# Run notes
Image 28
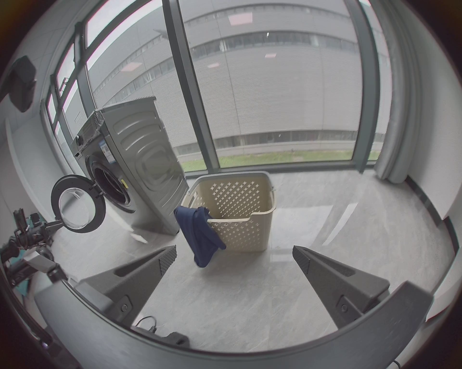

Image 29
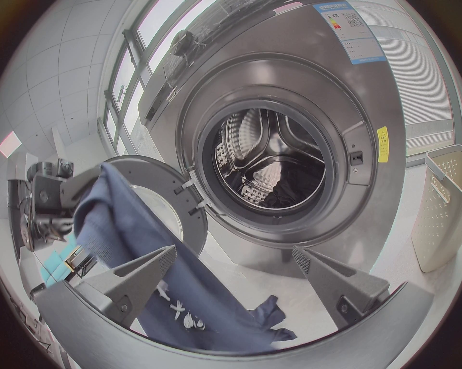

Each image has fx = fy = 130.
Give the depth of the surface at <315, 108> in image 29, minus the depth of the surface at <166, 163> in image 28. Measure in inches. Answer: -23
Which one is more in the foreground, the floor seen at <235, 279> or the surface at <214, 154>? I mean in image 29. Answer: surface at <214, 154>
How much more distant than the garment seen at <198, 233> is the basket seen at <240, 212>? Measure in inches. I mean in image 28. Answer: 13
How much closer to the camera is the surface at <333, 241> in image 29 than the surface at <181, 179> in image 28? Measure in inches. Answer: 25
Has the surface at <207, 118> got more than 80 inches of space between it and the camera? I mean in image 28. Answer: nope
